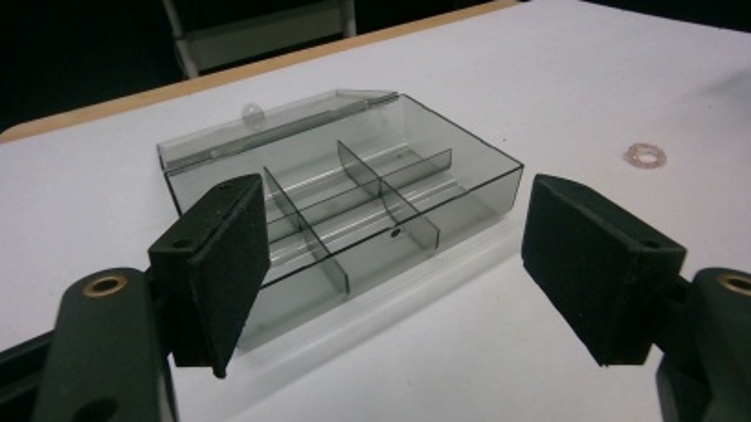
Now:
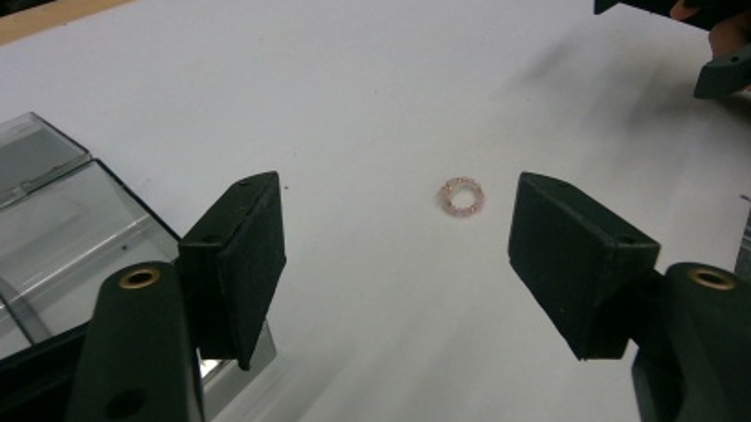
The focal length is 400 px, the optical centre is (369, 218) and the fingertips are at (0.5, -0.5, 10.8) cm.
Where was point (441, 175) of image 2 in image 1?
[629, 142]
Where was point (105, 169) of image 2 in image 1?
[410, 99]
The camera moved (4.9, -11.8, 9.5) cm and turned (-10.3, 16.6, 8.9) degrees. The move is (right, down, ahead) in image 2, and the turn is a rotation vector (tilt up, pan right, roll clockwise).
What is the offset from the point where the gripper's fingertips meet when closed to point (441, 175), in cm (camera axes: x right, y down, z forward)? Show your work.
Same point in image 1: (629, 142)
Lens distortion: small
Corrected for the turn = (629, 142) rotated by (10.3, -16.6, -8.9) degrees = (478, 50)
Disparity in y = 50 - 175 = -125 px
Pixels from centre = 50 - 218 = -168 px
Depth = (focal length * move down - pixels from centre * move ahead) / disparity = (400 * (-11.8) - (-168) * 9.5) / (-125) = (-4720 - (-1596)) / (-125) = -3124 / (-125) = 25.0 cm
Right of the camera = (x - centre x) * depth / focal length = (441 - 369) * 25.0 / 400 = 4.5 cm
Down from the camera = (y - centre y) * depth / focal length = (175 - 218) * 25.0 / 400 = -2.7 cm
Offset = (right, down, depth) - fingertips = (4.5, -2.7, 25.0) - (0.5, -0.5, 10.8) = (4.0, -2.2, 14.2) cm
Between the fingers? no
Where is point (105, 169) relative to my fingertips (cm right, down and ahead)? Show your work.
Same point in image 1: (410, 99)
Lens distortion: small
Corrected for the turn = (410, 99) rotated by (10.3, -16.6, -8.9) degrees = (265, 16)
Disparity in x = 265 - 105 = 160 px
Pixels from centre = 265 - 369 = -104 px
Depth = (focal length * move right - pixels from centre * move ahead) / disparity = (400 * 4.9 - (-104) * 9.5) / 160 = (1960 - (-988)) / 160 = 2948 / 160 = 18.4 cm
Right of the camera: about -12.3 cm
Down from the camera: about -2.3 cm
Offset = (right, down, depth) - fingertips = (-12.3, -2.3, 18.4) - (0.5, -0.5, 10.8) = (-12.8, -1.8, 7.6) cm
Between the fingers? no
